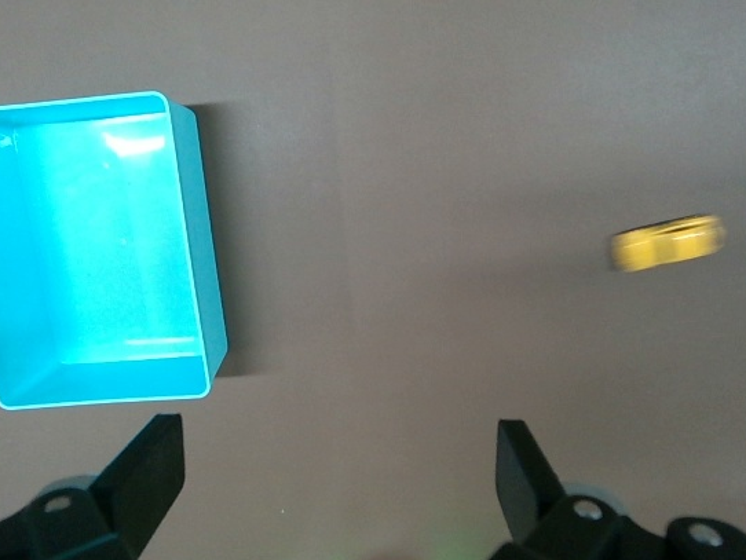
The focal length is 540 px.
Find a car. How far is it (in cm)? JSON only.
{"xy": [669, 245], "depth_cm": 60.0}
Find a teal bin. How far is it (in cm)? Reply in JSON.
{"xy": [205, 257], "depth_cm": 61.5}
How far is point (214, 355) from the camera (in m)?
0.615
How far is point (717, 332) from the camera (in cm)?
65.3
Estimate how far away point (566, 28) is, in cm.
59.2
